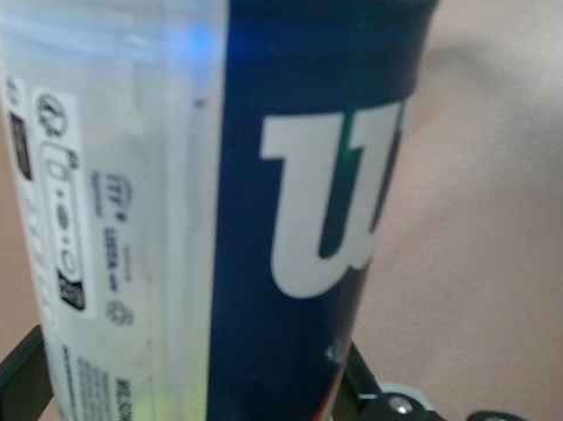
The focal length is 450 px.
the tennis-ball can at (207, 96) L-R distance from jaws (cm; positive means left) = -1
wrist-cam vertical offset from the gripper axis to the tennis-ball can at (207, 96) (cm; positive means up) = 8
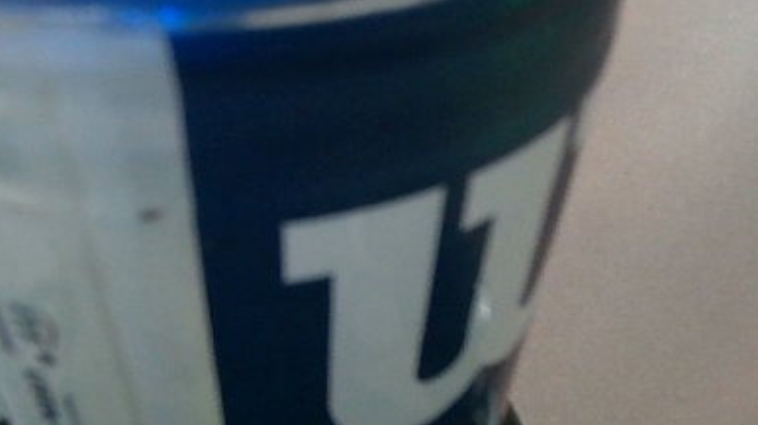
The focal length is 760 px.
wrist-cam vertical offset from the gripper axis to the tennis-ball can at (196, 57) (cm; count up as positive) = 8
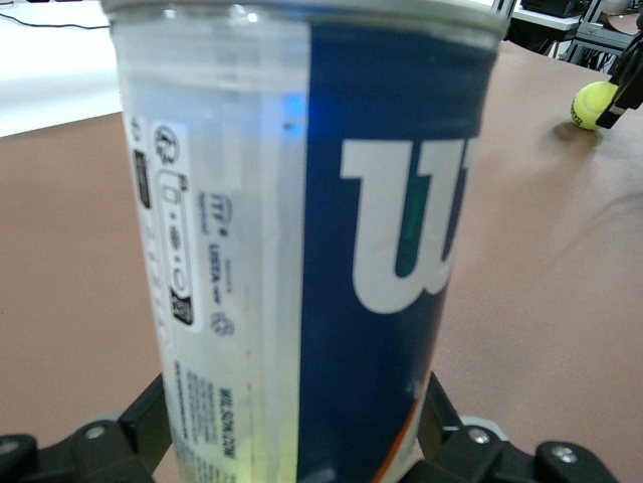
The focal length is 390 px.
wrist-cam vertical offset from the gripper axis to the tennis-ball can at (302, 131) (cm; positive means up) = 9
